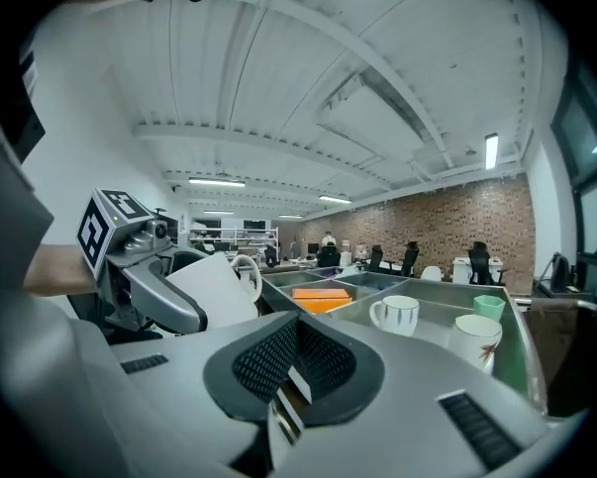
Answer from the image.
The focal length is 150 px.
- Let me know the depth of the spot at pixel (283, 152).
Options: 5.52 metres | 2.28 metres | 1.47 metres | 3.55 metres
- 2.28 metres
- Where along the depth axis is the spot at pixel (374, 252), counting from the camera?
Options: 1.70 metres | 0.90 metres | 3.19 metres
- 3.19 metres
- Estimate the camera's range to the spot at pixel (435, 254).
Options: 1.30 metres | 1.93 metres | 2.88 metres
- 2.88 metres
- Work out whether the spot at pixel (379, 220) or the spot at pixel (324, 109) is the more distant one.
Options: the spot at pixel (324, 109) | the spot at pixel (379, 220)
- the spot at pixel (379, 220)
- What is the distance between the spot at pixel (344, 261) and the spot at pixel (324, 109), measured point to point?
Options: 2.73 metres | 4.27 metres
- 4.27 metres
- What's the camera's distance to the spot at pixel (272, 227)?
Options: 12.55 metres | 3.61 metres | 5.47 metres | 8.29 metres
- 5.47 metres
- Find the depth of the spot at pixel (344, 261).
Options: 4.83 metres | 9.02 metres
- 4.83 metres
